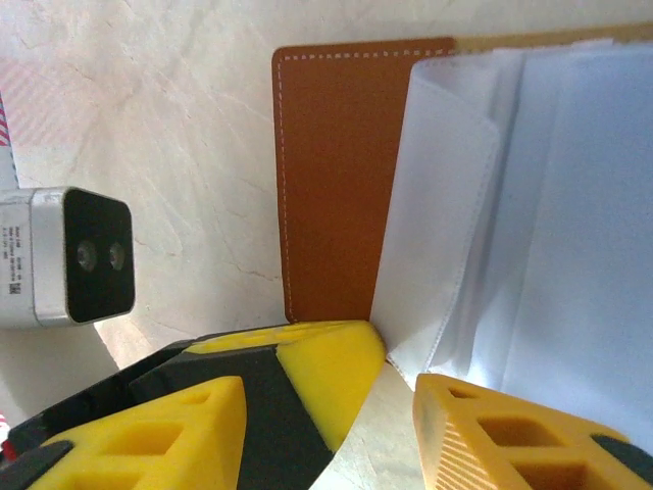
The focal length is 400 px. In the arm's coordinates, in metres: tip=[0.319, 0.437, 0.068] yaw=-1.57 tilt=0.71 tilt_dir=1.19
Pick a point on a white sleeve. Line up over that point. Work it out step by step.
White sleeve: pixel (449, 204)
Spot straight below the gripper: (419, 330)
Gap right in the picture ≈ 0.007 m
Gap up in the picture ≈ 0.041 m
Picture right, in the arm's axes = (cos(yaw), sin(yaw)) = (cos(-1.57), sin(-1.57)) = (0.001, -1.000)
Picture up, in the arm's axes = (-sin(yaw), cos(yaw)) = (1.000, 0.001)
Move = gap right × picture right + gap up × picture up = 0.007 × (0.001, -1.000) + 0.041 × (1.000, 0.001) = (0.041, -0.007) m
Target = tip + move = (0.319, 0.437) + (0.041, -0.007) = (0.360, 0.430) m
Length of the move = √(0.041² + (-0.007)²) = 0.042 m
Lined up before moving (within 0.02 m)? 0.042 ≥ 0.02, so no
